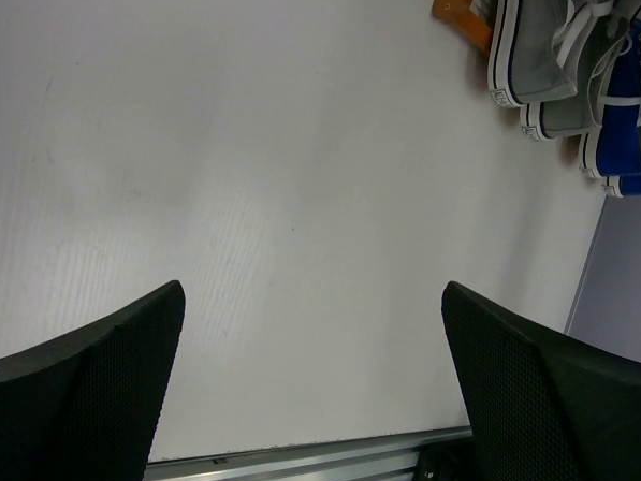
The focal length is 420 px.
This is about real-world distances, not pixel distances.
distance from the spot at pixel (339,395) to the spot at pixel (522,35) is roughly 0.415 meters
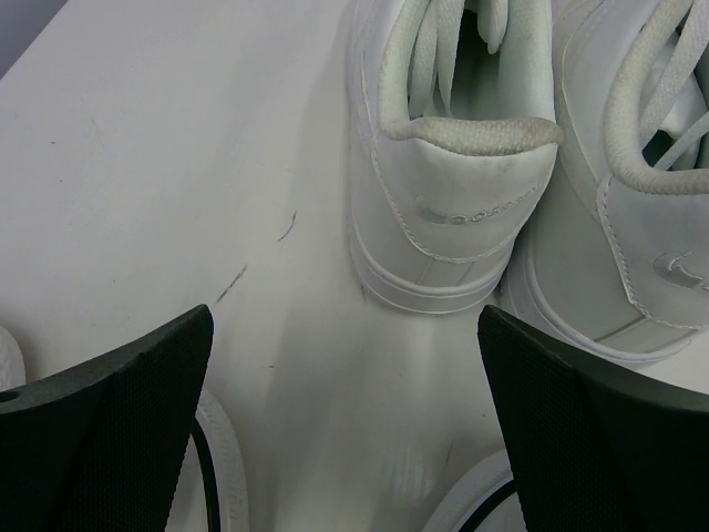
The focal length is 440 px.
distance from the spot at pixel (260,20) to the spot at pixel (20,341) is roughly 0.250 meters
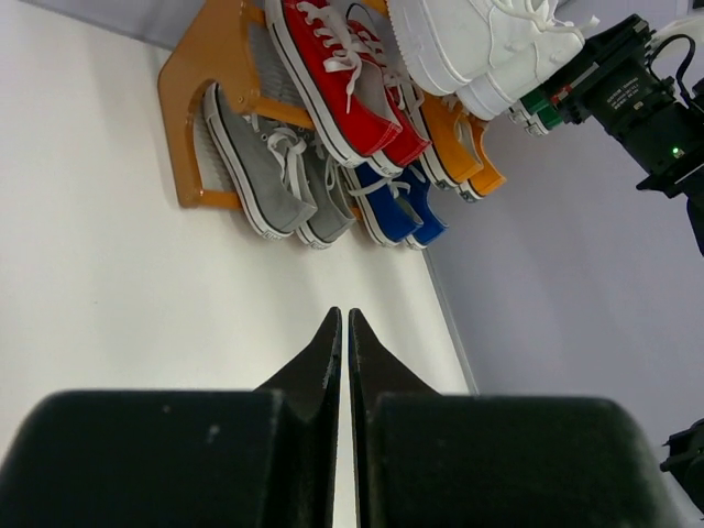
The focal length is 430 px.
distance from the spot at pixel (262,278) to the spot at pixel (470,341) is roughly 0.507 meters
